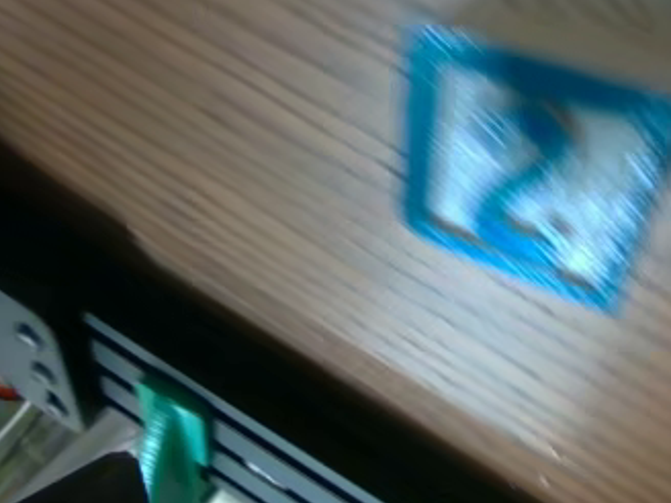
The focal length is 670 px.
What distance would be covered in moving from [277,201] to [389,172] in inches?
1.31

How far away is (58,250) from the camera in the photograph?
0.208m

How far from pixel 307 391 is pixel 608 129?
0.457 feet

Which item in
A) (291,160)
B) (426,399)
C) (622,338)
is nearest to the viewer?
(622,338)

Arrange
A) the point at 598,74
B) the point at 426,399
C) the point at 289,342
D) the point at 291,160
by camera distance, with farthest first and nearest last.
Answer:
the point at 289,342
the point at 426,399
the point at 291,160
the point at 598,74

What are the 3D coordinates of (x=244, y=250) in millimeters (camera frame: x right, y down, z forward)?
(-21, 0, 168)

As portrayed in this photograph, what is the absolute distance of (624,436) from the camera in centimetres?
12.9

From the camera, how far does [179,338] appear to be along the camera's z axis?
0.192m

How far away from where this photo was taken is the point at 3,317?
0.204 metres

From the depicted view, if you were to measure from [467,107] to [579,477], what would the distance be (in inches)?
4.34

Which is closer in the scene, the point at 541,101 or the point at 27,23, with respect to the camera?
the point at 541,101

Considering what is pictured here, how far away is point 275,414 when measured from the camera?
0.594 ft

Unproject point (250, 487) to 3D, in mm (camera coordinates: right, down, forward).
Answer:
(-25, 73, 210)

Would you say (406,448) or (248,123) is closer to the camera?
(248,123)

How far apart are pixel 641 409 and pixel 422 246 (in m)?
0.054

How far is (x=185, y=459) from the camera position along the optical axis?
0.209 m

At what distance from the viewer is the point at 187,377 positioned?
0.602 feet

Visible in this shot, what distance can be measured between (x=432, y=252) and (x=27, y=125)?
121mm

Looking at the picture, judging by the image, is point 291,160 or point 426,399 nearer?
point 291,160

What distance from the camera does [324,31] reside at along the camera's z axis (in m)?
0.115

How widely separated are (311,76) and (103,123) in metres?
0.070

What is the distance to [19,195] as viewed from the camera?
0.219 m

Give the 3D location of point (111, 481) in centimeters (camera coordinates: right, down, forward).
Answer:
(-2.9, 3.0, 9.3)
